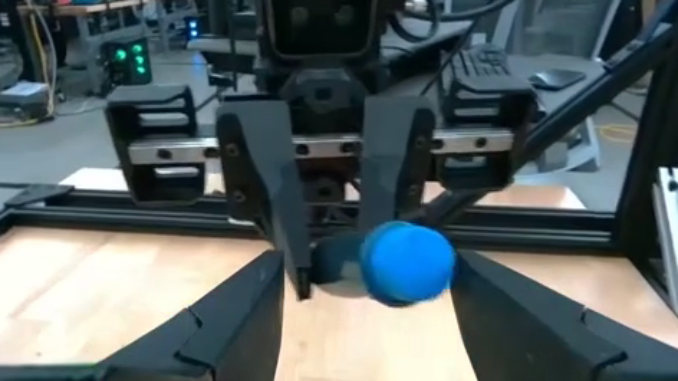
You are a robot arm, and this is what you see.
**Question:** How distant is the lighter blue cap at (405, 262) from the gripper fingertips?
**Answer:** 1.4 cm.

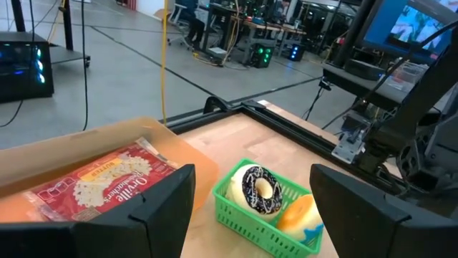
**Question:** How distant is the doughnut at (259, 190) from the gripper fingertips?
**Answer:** 22.5 cm.

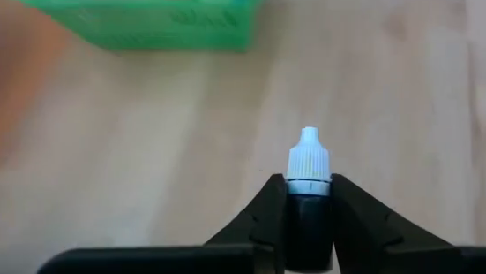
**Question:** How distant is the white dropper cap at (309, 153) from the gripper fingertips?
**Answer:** 1.7 cm.

